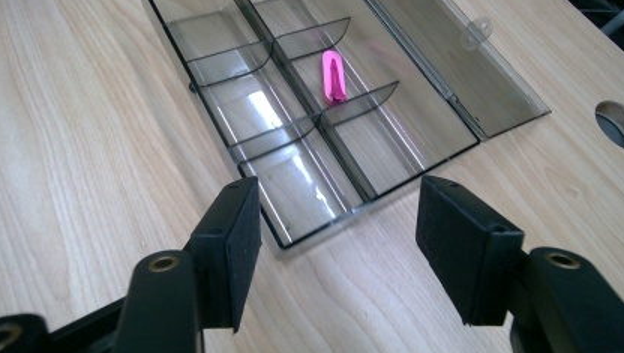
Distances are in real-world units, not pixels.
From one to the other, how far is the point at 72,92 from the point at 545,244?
30.9 centimetres

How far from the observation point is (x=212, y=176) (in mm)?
187

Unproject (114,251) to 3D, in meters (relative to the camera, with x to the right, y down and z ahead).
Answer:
(-0.099, 0.038, 0.162)

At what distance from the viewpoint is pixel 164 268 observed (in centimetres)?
6.5

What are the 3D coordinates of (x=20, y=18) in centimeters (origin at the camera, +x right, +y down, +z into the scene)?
(-18.4, -10.0, 20.5)

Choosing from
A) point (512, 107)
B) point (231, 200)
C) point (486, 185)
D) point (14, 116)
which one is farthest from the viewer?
point (512, 107)

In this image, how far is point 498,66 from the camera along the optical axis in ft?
0.90

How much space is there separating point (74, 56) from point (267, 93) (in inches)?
4.80

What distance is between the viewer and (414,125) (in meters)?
0.23

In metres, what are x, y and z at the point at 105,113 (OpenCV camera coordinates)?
(-0.121, -0.037, 0.190)

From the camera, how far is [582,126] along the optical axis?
0.26m

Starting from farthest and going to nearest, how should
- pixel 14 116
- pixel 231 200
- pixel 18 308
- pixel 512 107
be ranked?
pixel 512 107
pixel 14 116
pixel 18 308
pixel 231 200

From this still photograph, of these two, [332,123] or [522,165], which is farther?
[522,165]

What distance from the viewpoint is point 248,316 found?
16.1 cm

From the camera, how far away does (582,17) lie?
0.33m

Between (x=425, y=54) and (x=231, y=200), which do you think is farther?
(x=425, y=54)

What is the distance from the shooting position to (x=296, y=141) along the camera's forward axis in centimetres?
20.4

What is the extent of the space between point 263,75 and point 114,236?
13.2 centimetres

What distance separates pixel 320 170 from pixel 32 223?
15.2cm

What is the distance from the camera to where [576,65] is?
0.29 meters

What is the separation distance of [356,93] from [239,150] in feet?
0.31

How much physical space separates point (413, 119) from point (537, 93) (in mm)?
126
